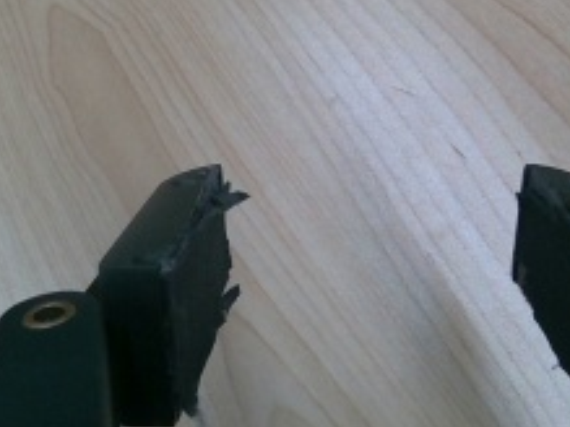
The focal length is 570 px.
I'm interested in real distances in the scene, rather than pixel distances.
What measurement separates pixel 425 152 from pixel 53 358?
0.12 m

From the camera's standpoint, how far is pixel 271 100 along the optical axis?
17.7cm

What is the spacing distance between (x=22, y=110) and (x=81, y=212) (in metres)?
0.05

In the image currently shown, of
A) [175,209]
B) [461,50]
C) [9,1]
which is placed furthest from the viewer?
[9,1]

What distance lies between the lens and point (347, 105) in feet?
0.56

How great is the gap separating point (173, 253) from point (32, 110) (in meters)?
0.14

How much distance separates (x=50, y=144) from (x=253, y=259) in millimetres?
79

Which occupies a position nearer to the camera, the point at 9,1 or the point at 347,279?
the point at 347,279

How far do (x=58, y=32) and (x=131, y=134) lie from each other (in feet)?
0.17

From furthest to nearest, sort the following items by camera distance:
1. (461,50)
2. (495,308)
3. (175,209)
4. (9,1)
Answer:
(9,1), (461,50), (495,308), (175,209)

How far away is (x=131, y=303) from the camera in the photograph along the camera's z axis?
0.07m

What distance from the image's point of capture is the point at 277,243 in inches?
6.40

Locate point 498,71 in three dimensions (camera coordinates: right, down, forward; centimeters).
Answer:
(6.5, -4.3, 16.5)

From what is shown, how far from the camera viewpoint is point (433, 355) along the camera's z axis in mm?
146

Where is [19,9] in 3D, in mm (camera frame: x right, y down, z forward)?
(-96, -74, 207)

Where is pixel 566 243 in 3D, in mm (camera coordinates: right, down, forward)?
(41, 4, 81)

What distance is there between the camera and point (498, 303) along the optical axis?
14.6 centimetres

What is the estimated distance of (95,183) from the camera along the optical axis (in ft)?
0.59

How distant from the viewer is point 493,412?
139mm

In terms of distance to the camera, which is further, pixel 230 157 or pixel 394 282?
pixel 230 157

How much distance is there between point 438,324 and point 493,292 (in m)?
0.02

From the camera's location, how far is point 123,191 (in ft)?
0.58

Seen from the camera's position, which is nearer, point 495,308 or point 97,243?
point 495,308
